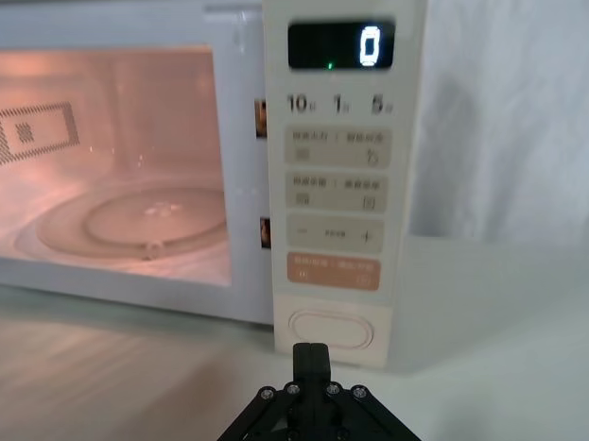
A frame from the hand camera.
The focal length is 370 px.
Q1. The surface at 561,333 — depth? A rough figure will do.
A1. 12 in

Q2. Calculate the distance from the surface at 561,333 to the surface at 348,108. A rough figure will do.
A2. 11 in

Q3. Please report the distance between the lens and the surface at 39,298. A rough figure will do.
A3. 14 in

Q4. Estimate the distance from the camera to the surface at 110,143. A rough figure will do.
A4. 21 in

